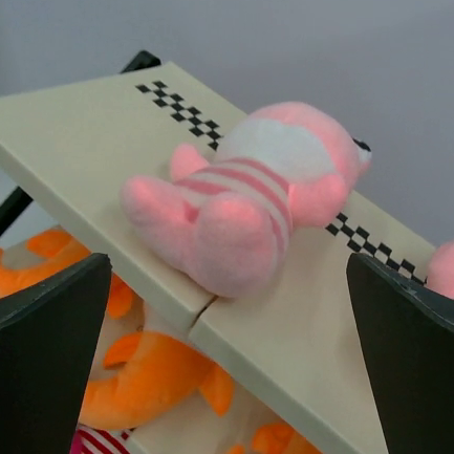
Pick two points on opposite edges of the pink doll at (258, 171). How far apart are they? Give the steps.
True size ≈ 14.4 cm
Edges: (166, 262), (320, 111)
Apparent size = √((320 - 166)² + (262 - 111)²) = 216 px
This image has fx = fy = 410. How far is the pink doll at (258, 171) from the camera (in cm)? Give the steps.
Depth = focal length × true size / apparent size = 410 × 14.4 / 216 = 27.3 cm
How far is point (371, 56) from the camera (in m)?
0.524
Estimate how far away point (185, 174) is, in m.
0.287
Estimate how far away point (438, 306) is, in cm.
9.5
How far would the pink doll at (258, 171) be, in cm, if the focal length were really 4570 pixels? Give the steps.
Depth = focal length × true size / apparent size = 4570 × 14.4 / 216 = 304.7 cm
